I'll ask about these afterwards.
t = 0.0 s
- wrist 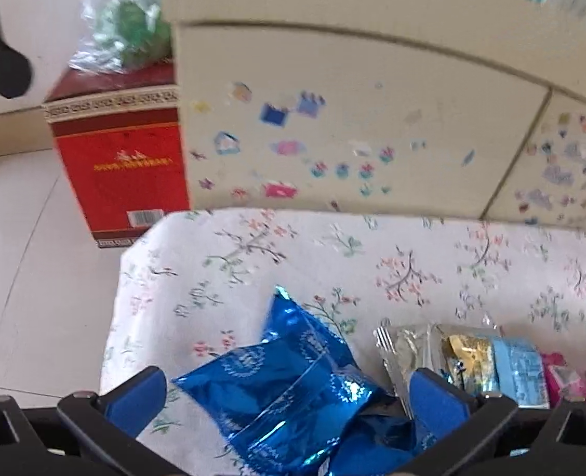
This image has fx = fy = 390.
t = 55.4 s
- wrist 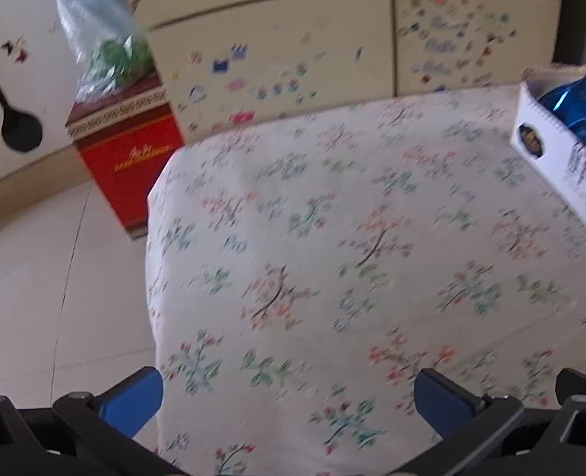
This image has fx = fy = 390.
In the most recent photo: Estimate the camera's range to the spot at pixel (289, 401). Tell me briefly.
21.5 centimetres from the camera.
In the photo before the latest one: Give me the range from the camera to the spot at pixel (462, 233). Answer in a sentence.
It's roughly 32.4 centimetres from the lens.
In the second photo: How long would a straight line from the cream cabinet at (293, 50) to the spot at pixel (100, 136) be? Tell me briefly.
Estimated: 38.1 centimetres.
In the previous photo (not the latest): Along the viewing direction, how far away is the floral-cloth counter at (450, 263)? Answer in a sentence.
The floral-cloth counter at (450, 263) sits about 30.1 centimetres away.
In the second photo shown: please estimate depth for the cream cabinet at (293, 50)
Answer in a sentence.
The depth is 39.9 centimetres.
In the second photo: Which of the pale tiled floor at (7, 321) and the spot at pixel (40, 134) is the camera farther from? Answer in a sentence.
The spot at pixel (40, 134) sits farther back.
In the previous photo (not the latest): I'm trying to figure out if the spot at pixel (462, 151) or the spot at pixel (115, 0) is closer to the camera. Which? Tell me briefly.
the spot at pixel (462, 151)
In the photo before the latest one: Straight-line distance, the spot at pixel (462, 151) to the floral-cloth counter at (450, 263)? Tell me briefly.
Somewhere around 9.2 centimetres.
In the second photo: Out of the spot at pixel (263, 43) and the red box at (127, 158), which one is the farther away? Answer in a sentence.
It's the red box at (127, 158).
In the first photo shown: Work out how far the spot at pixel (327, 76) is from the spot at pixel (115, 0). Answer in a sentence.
I get 34.9 centimetres.
